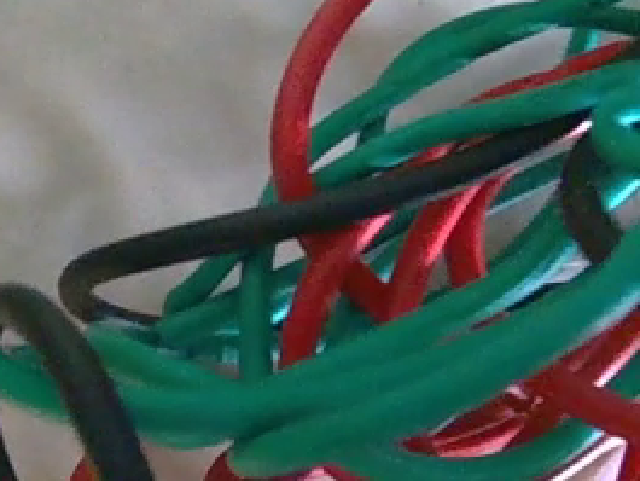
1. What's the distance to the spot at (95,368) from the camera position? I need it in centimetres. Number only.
6
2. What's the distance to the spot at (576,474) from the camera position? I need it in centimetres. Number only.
12
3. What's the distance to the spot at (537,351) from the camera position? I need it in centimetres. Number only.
7
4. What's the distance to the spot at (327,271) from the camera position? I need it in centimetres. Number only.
9
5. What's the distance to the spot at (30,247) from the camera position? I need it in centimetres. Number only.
10
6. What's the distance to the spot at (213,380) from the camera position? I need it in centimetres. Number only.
7
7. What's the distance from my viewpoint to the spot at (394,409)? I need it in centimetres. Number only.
7
